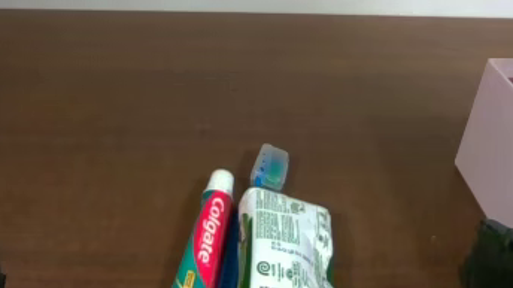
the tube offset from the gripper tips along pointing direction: 4 inches
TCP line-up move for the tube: 1 inch to the left / 6 inches down
